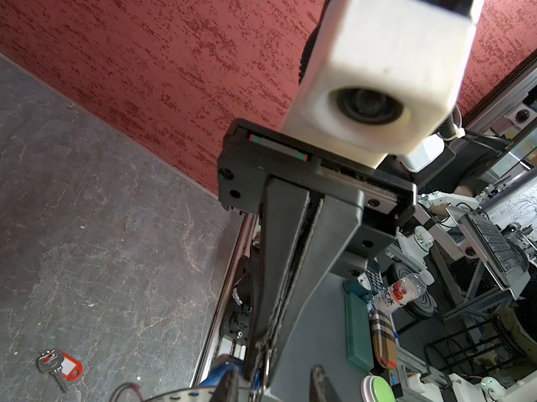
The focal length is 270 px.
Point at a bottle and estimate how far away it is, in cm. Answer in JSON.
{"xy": [407, 288], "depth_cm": 78.9}
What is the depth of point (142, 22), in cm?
59.0
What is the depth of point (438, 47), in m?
0.058
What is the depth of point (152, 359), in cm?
41.8
